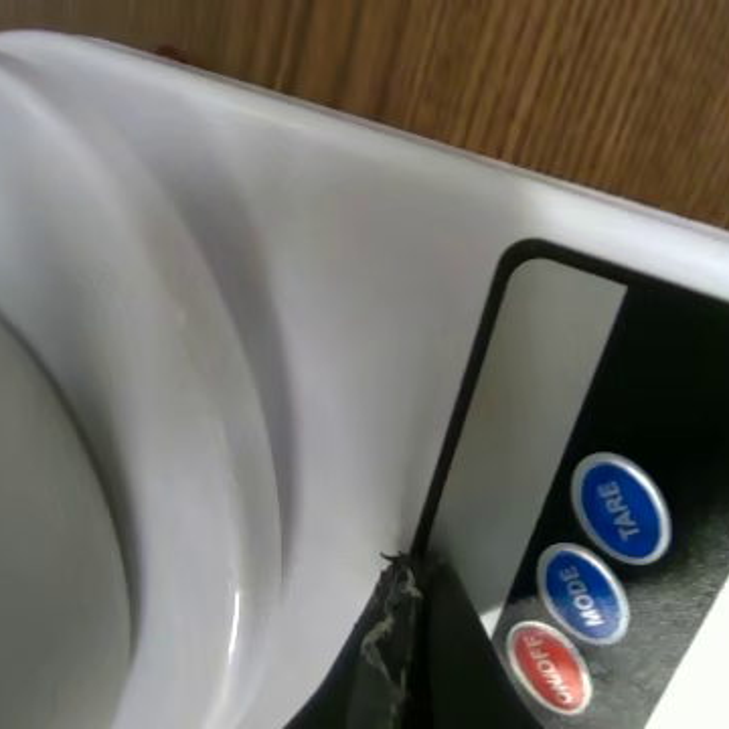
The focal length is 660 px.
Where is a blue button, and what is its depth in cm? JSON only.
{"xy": [620, 505], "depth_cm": 8.2}
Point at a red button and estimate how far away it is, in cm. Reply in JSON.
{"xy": [547, 665], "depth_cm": 9.3}
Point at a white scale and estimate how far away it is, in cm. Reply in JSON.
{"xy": [233, 250], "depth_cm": 9.8}
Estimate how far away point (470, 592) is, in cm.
9.5
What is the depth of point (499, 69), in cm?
9.7
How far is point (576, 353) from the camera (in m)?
0.079
